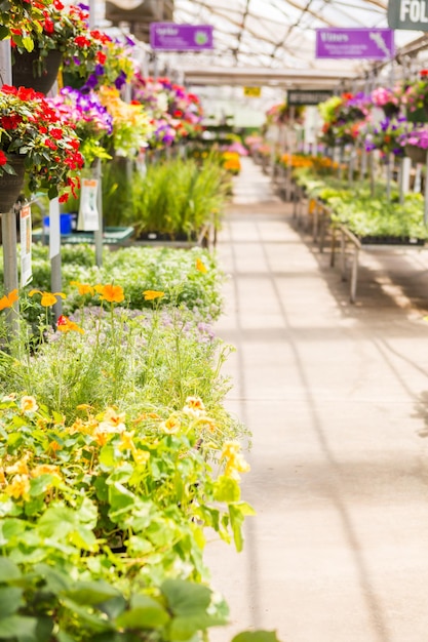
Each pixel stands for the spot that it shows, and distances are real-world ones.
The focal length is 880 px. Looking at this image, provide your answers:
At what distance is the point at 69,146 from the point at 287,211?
13.8 m

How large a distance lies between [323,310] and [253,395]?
8.31 ft

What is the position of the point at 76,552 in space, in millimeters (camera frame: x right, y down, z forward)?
(-263, 442, 1688)

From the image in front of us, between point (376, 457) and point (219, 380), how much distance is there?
95 centimetres

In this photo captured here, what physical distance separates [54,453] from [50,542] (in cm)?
60

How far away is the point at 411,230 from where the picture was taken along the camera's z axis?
286 inches

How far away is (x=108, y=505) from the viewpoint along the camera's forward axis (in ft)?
6.82

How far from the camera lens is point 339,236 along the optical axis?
40.7ft

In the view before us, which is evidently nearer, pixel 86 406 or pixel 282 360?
pixel 86 406

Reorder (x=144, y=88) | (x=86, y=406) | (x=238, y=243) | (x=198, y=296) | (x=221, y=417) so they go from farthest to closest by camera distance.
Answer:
(x=238, y=243) → (x=144, y=88) → (x=198, y=296) → (x=221, y=417) → (x=86, y=406)

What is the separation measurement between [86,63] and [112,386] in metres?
1.56

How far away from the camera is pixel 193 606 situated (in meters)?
1.38

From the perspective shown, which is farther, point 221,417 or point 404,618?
point 221,417

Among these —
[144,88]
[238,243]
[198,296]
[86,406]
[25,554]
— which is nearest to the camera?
[25,554]

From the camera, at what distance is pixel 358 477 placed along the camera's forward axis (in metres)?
3.77

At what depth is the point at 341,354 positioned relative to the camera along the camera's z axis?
5887 millimetres

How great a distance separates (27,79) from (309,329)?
3634mm

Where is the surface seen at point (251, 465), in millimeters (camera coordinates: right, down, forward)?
(167, 635, 3895)

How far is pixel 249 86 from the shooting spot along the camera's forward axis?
78.2ft

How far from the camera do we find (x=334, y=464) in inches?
154

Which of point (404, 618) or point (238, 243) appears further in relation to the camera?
point (238, 243)

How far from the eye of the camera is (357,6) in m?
14.4

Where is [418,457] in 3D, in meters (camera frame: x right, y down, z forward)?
(0.93, 0.62, 4.01)
